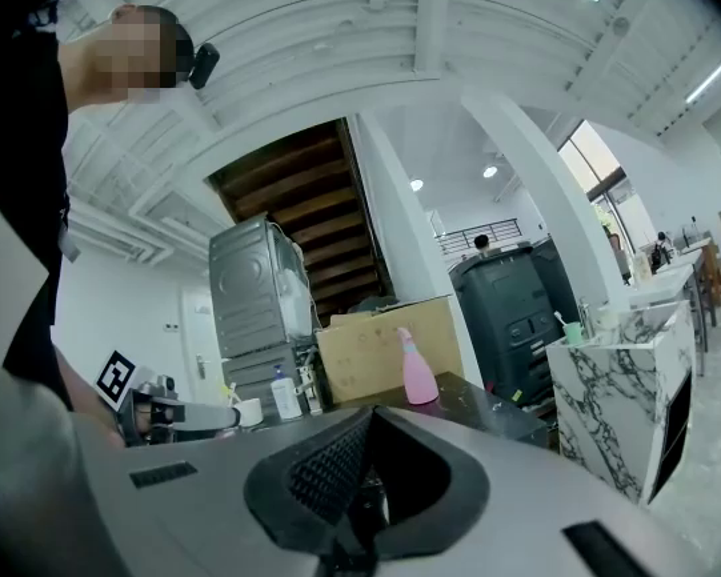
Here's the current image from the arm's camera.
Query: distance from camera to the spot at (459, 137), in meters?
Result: 3.198 m
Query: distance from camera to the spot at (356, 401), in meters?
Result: 0.651 m
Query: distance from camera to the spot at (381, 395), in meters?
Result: 0.632 m
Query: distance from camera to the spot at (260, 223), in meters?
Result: 1.208 m
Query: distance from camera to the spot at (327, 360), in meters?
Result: 0.726 m
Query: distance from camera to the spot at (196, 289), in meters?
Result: 2.557 m
